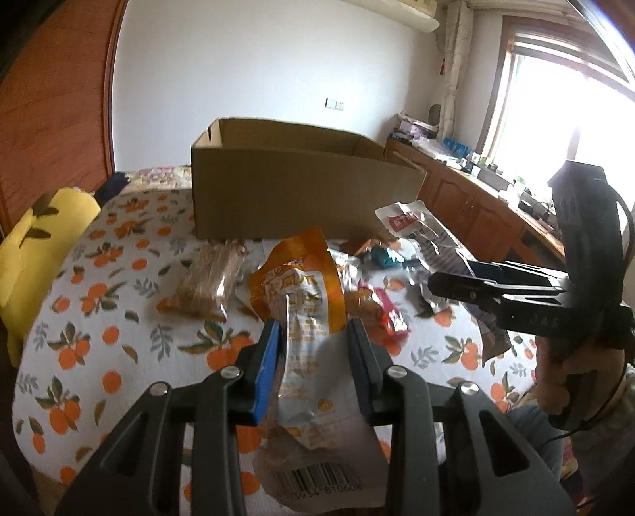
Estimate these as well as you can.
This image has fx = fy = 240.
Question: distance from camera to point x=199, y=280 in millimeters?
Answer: approx. 204mm

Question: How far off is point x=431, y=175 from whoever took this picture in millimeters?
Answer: approx. 1603mm

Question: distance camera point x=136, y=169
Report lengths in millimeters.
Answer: approx. 1577mm

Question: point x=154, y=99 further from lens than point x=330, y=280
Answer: yes

